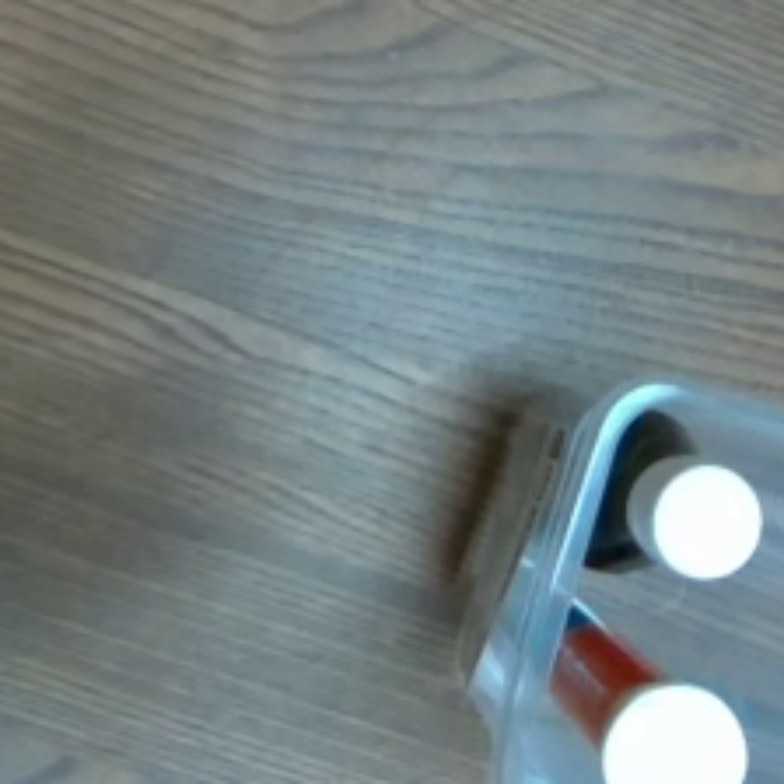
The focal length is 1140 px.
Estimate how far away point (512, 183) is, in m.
0.407
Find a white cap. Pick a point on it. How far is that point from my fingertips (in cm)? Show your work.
Where the fingertips would meet: pixel (301, 685), depth ≈ 9.5 cm
White cap: pixel (677, 754), depth ≈ 26.5 cm
Forward = object depth - fingertip depth = 26.5 - 9.5 = 17.0 cm
Right of the fingertips ≈ 8.6 cm
Down from the fingertips ≈ 7.7 cm
Total distance = sqrt(forward^2 + right^2 + down^2) = sqrt(17.0^2 + 8.6^2 + 7.7^2) = 20.5 cm
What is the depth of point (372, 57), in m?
0.403
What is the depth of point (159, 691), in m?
0.387
